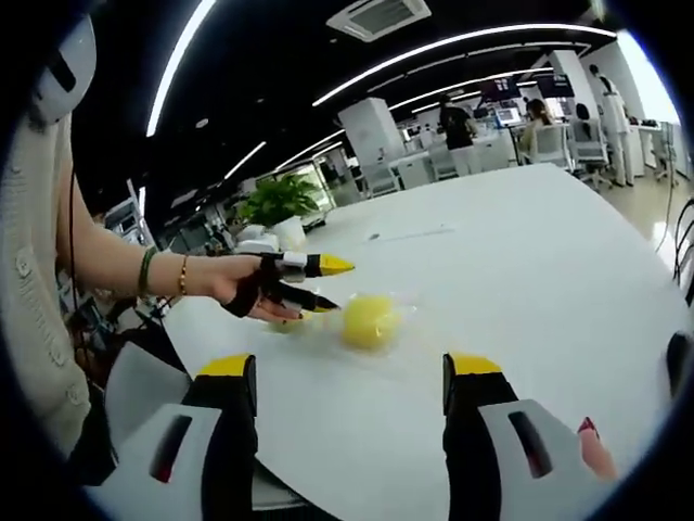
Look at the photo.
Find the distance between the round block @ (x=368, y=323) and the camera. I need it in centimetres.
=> 28.7
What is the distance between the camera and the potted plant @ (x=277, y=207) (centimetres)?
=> 88.7
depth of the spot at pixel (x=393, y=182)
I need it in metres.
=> 3.324
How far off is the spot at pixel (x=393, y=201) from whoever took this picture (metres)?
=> 1.012
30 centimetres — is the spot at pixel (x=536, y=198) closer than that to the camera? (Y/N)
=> N
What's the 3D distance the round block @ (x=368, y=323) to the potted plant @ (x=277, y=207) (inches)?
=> 29.0
